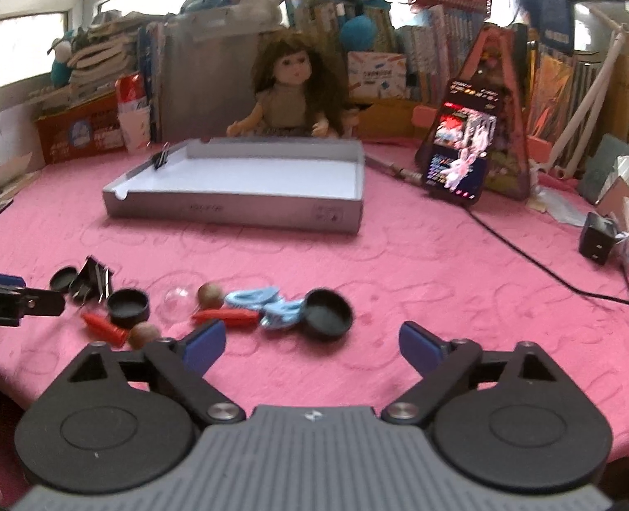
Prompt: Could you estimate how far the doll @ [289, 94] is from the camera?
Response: The camera is separated from the doll @ [289, 94] by 19.4 inches.

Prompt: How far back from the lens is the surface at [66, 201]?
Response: Along the camera's viewing axis, the surface at [66, 201] is 14.6 inches out.

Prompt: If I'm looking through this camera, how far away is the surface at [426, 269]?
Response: The surface at [426, 269] appears at a camera distance of 9.7 inches.

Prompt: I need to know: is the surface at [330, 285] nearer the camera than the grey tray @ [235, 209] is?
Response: Yes.

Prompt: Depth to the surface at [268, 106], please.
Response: In this image, the depth of the surface at [268, 106] is roughly 20.4 inches.

